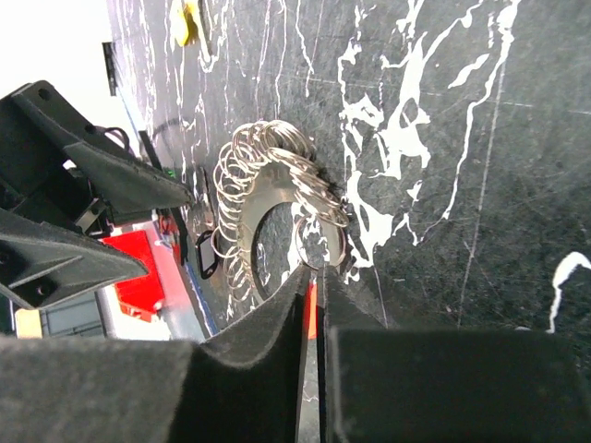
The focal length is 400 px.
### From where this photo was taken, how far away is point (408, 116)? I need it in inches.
The distance from the camera to point (408, 116) is 4.4 inches.

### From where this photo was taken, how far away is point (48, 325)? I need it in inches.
The distance from the camera to point (48, 325) is 93.4 inches.

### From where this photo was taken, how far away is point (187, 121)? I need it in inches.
The distance from the camera to point (187, 121) is 13.3 inches.

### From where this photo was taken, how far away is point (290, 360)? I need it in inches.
The distance from the camera to point (290, 360) is 3.6 inches.

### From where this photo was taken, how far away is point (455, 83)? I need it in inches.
The distance from the camera to point (455, 83) is 3.8 inches.

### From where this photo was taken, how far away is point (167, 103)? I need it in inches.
The distance from the camera to point (167, 103) is 15.3 inches.

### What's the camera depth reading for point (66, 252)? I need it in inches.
Point (66, 252) is at a depth of 9.4 inches.

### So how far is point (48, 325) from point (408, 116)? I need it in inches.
The distance from point (48, 325) to point (408, 116) is 107.8 inches.

